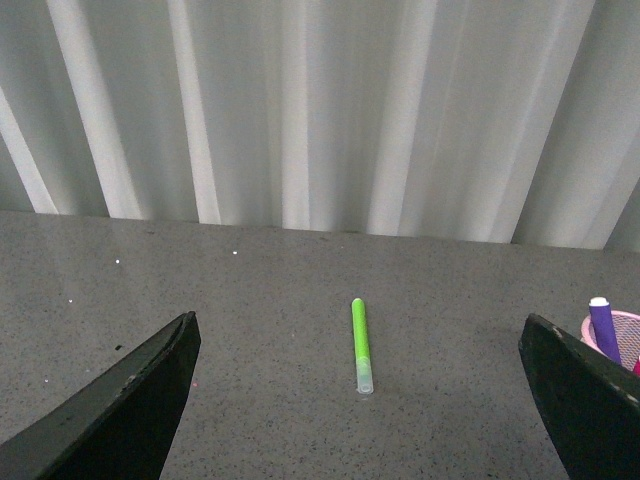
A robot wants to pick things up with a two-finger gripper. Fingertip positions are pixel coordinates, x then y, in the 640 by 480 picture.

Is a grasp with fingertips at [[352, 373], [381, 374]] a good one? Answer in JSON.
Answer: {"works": false, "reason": "off_balance"}

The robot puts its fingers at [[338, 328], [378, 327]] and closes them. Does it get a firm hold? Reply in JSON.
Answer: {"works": true}

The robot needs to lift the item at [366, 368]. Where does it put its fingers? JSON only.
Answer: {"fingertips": [[344, 339], [376, 340]]}

